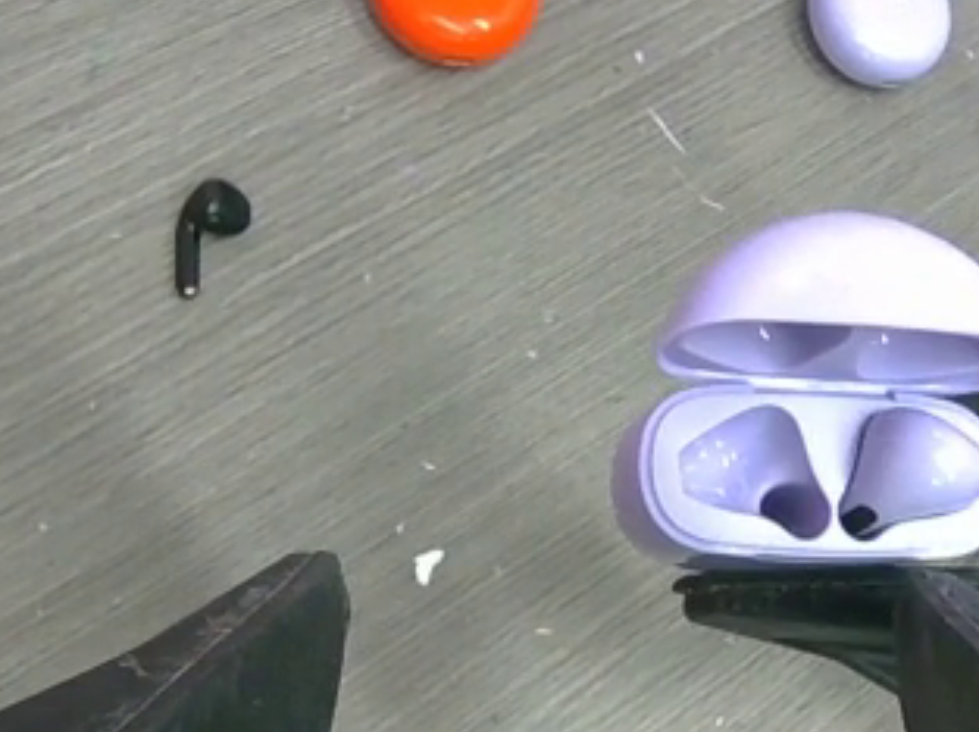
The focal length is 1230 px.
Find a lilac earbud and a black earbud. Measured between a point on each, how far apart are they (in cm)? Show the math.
Lilac earbud: pixel (921, 470), depth ~ 14.8 cm
Black earbud: pixel (217, 208), depth ~ 32.1 cm
Offset in the image plane ~ 15.8 cm
Depth offset = 32.1 - 14.8 = 17.3 cm
Distance = sqrt(offset in the image plane**2 + depth offset**2) = sqrt(15.8**2 + 17.3**2) = 23.4 cm
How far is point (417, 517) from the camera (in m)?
0.34
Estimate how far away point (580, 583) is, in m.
0.35
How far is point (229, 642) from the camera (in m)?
0.11
